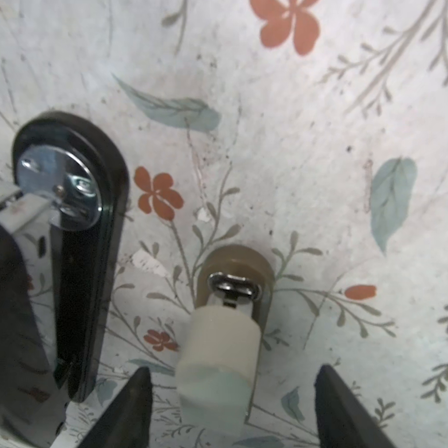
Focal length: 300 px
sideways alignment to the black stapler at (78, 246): Left 2.2 inches.
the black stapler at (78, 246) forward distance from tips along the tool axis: 1.2 inches.
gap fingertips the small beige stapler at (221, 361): 0.9 inches.
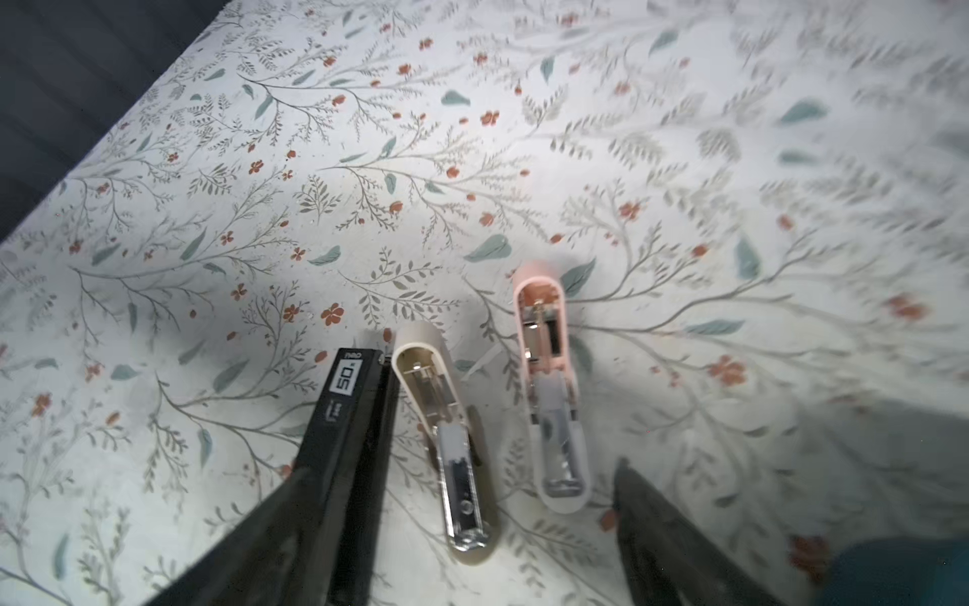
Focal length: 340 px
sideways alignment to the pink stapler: Right 1.7 inches.
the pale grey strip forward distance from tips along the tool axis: 2.3 inches.
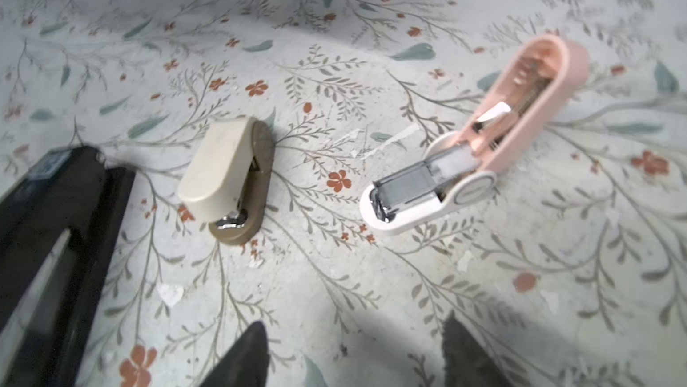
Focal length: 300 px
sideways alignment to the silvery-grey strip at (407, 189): Right 1.0 inches.
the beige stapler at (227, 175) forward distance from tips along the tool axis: 2.4 inches.
